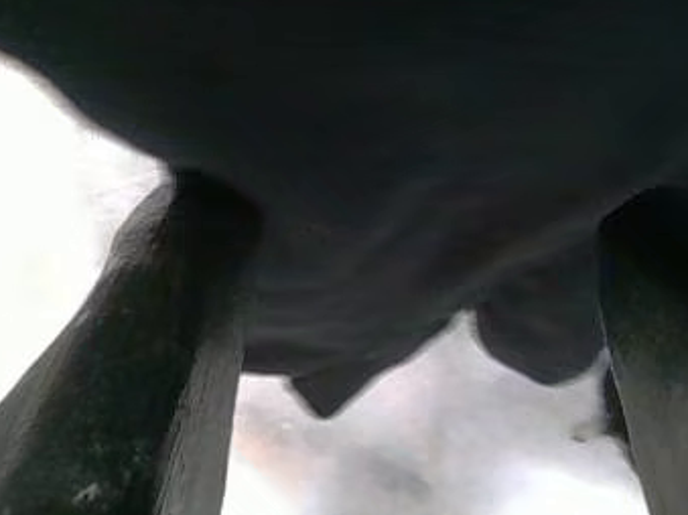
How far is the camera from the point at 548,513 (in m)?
0.67

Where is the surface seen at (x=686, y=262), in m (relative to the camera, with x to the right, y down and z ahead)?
(0.033, 0.000, 0.079)

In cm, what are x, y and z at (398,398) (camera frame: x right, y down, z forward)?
(4.5, 11.3, 66.9)

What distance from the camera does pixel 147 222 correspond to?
0.267 feet

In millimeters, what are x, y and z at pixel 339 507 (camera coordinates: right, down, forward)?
(-2, 194, 652)

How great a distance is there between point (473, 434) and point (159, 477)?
2.080 feet

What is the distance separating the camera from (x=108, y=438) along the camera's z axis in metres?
0.06

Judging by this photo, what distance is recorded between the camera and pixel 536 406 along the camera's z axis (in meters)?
0.68

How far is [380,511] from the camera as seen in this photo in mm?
655

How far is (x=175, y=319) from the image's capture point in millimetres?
69

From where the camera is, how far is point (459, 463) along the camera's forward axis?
2.184 feet

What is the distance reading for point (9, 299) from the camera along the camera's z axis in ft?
2.15

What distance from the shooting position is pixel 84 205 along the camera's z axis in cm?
67.4
